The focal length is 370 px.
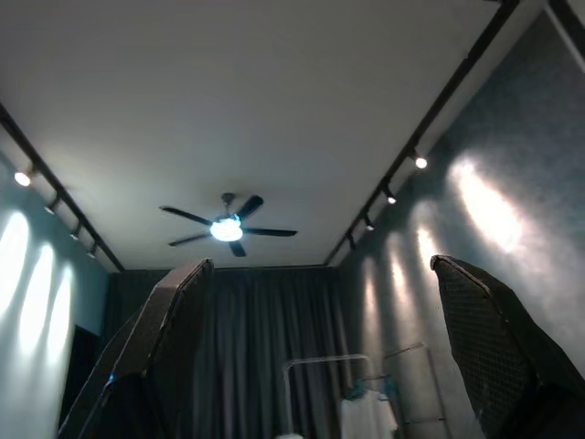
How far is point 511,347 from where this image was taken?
0.075 m

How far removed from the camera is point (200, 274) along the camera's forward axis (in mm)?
98

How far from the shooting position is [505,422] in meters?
0.073

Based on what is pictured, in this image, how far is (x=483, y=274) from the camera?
94mm

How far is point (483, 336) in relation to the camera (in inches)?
3.34

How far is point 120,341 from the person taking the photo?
7.3 centimetres

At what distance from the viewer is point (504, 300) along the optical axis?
0.276 ft

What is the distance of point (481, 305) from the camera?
0.288 feet

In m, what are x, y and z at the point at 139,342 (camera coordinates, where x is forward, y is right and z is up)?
(0.071, -0.030, -0.025)

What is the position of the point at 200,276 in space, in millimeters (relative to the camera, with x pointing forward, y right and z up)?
(98, -25, -17)

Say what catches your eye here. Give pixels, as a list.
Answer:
- ceiling fan (228, 230)
